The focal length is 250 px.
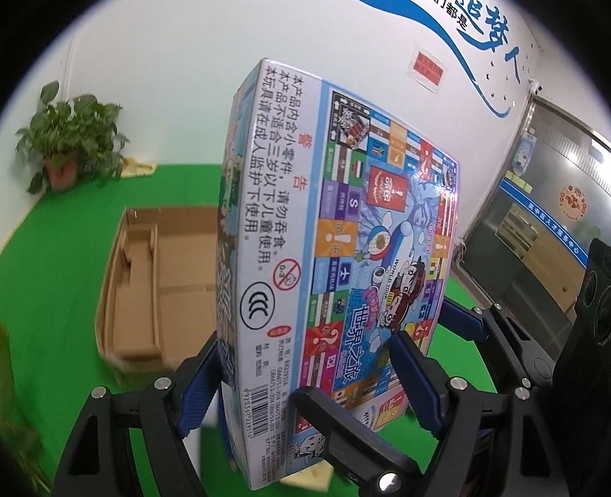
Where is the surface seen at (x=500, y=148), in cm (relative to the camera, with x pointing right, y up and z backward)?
(170.9, 92.9, -153.2)

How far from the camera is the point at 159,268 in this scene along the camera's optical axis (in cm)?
37.8

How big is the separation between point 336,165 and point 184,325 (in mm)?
316

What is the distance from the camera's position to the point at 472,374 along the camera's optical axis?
1.245 ft

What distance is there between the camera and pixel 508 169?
1.689 meters

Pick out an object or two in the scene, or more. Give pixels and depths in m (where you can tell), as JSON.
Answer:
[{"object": "green table", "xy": [68, 237]}, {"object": "game box", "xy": [340, 245], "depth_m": 0.096}, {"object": "open cardboard box", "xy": [156, 289]}]

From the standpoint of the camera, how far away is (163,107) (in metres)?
0.648

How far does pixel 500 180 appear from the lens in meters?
1.778

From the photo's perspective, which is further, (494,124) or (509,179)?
(509,179)

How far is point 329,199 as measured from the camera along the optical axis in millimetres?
90

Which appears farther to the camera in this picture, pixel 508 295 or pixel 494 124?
pixel 508 295

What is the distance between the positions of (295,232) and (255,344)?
4.1 cm

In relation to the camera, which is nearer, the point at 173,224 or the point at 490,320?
the point at 490,320

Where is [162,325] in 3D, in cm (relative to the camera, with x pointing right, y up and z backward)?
(-20.2, -10.5, -29.2)

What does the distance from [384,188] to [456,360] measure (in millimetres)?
478

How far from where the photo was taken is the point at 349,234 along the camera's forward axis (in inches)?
3.87

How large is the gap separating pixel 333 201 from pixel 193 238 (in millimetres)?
447

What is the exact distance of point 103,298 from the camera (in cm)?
24.3
